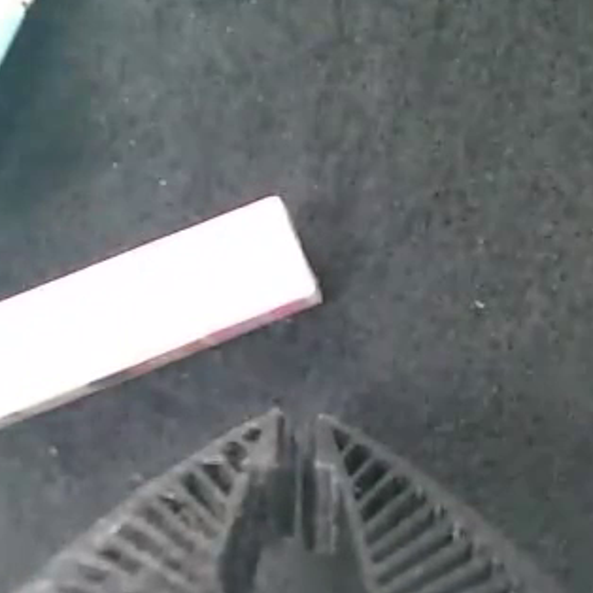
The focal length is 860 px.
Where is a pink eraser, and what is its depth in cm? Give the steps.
Location: (108, 346)
Endpoints: (89, 267), (131, 377)
Span in the image = √((131 − 89)² + (377 − 267)²) = 118 px
Actual span ≈ 2.2 cm
Depth = focal length × actual span / span in the image = 860 × 2.2 / 118 = 16.0 cm
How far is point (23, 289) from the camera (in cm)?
17.5
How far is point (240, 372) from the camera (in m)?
0.171
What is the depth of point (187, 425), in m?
0.171
